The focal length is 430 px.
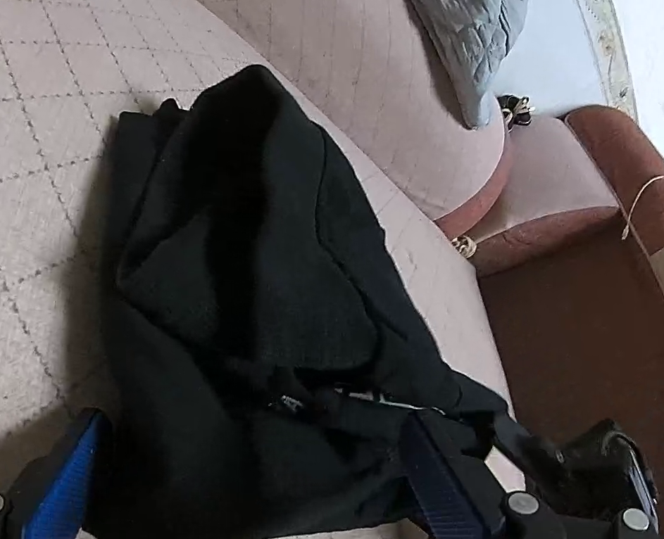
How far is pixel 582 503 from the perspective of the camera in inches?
6.53

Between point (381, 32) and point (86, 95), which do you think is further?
point (381, 32)

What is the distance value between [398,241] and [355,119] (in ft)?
0.59

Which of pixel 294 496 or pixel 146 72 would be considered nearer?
pixel 294 496

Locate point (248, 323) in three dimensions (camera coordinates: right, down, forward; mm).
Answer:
(-23, 15, 120)

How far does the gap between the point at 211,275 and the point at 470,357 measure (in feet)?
1.48

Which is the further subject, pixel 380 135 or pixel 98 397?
pixel 380 135

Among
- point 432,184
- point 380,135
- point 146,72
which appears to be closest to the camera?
point 146,72

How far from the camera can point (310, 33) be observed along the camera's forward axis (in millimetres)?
422

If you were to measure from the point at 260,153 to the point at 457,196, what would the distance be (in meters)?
0.57

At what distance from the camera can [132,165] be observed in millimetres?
150

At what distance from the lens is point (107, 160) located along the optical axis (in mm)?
155

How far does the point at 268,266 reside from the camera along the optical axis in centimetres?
12.7

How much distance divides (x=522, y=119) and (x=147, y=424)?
0.97m

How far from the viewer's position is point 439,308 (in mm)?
469

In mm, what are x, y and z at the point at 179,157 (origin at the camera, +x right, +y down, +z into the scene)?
(-56, -42, 151)

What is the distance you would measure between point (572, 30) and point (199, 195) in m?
0.96

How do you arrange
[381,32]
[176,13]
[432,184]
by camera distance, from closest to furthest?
1. [176,13]
2. [381,32]
3. [432,184]

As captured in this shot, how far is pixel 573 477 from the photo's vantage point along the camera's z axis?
6.47 inches

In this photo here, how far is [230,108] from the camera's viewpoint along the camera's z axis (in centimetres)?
16.0

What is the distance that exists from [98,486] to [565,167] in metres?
0.93

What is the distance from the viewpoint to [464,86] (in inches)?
19.71

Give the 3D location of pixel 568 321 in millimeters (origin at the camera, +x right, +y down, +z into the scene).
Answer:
(459, 91, 739)
